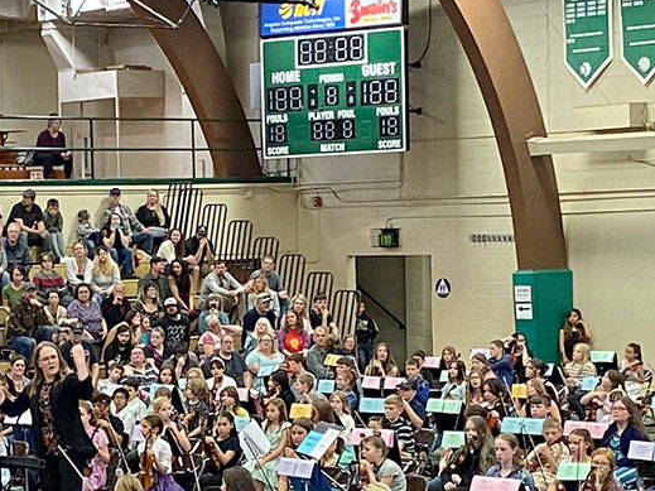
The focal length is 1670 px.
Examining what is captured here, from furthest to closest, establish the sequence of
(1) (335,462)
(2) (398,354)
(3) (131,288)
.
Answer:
(2) (398,354) → (3) (131,288) → (1) (335,462)

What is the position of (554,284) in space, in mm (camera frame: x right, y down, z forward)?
(3044, 544, 23049)

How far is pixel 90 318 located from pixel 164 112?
8.55 meters

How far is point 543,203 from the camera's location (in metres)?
23.1

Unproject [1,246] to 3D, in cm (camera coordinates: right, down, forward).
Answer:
(-416, 0, 2116)

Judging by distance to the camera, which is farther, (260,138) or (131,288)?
(260,138)

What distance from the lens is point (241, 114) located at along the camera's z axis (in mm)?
27020

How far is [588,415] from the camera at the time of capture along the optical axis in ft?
52.1

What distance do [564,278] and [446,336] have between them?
302 centimetres

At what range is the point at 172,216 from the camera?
25.0 metres

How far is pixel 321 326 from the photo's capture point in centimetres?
2154

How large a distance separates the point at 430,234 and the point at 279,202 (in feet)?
8.93

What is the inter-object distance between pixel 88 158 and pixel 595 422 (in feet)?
46.9

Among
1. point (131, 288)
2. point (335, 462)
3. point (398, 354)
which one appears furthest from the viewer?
point (398, 354)

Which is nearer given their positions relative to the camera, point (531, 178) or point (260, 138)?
point (531, 178)

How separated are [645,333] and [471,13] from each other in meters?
5.01

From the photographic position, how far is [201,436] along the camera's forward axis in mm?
13733

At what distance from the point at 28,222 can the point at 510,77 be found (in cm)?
667

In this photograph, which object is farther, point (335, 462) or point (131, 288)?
point (131, 288)

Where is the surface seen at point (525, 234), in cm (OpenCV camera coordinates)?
(266, -14, 2314)

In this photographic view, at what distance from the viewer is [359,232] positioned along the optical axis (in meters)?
26.5

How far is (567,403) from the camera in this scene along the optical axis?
56.7 ft

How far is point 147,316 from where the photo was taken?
804 inches
